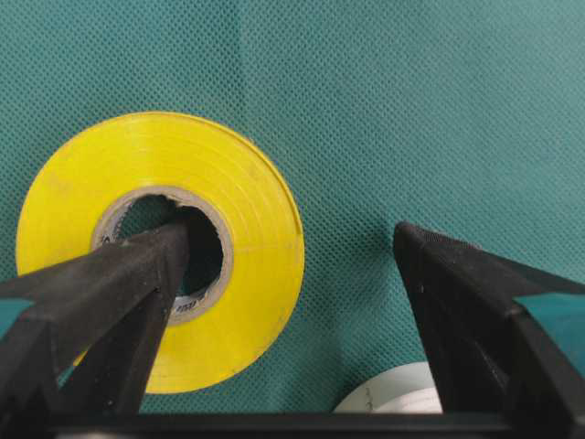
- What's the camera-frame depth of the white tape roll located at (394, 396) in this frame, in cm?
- About 16.0 centimeters from the camera.
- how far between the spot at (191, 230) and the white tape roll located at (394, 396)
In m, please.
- Around 0.073 meters.
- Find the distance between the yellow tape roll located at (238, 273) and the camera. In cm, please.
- It's about 15.2 centimeters away.
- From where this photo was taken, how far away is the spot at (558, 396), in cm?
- The spot at (558, 396) sits about 8.4 centimeters away.
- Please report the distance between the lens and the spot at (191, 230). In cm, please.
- Roughly 16.8 centimeters.
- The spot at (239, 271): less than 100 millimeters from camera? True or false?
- False
